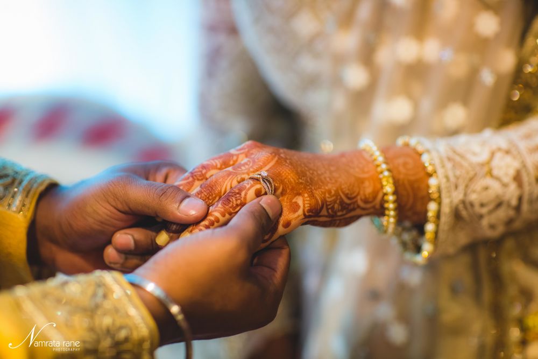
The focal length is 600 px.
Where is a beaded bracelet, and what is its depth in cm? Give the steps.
Position in the image: (431, 204)
Edges: (416, 138), (425, 262)
Apparent size = sqrt((425 - 416)^2 + (262 - 138)^2) = 124 px
Actual size ≈ 7.8 cm
Depth = focal length * actual size / apparent size = 600 * 7.8 / 124 = 37.7 cm
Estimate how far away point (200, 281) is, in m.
0.283
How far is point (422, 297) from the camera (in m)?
0.441
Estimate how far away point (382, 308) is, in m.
0.460
